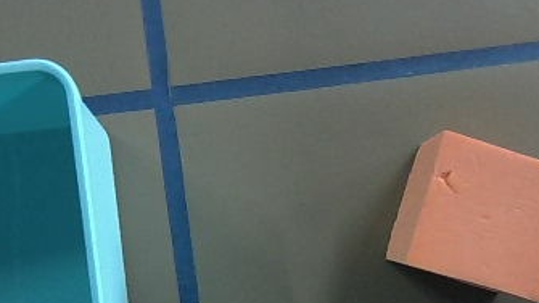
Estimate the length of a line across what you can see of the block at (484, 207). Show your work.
Actual size ≈ 6.0 cm
Edge pixels: (462, 281), (502, 149)
Size in the image = √((502 - 462)² + (281 - 149)²) = 138 px
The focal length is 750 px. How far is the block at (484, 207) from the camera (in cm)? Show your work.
Distance from the camera = focal length · actual size / size in the image = 750 · 6.0 / 138 = 32.6 cm
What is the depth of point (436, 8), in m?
0.383
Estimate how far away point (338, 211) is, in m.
0.381
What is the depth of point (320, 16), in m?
0.380
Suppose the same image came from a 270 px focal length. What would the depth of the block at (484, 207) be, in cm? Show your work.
Distance from the camera = focal length · actual size / size in the image = 270 · 6.0 / 138 = 11.7 cm
